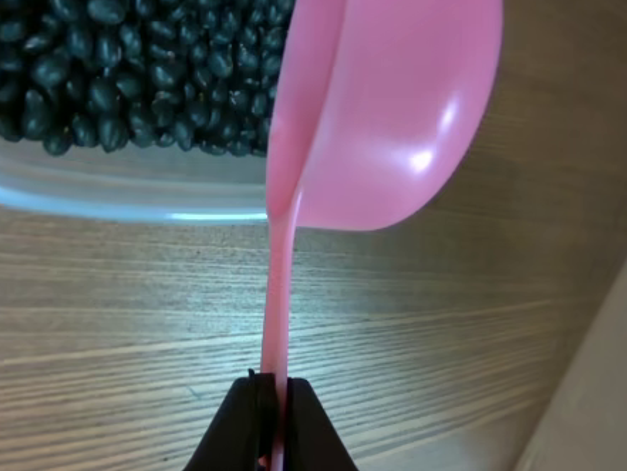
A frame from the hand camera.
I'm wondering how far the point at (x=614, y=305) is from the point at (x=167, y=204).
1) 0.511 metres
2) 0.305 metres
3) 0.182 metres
1
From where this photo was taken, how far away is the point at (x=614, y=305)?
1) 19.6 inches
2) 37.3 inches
1
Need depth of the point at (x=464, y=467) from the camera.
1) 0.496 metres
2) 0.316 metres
1
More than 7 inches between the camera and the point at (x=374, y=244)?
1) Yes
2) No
1
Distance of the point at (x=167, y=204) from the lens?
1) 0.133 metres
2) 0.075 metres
1
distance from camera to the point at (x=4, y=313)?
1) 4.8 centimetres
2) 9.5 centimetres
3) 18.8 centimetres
3
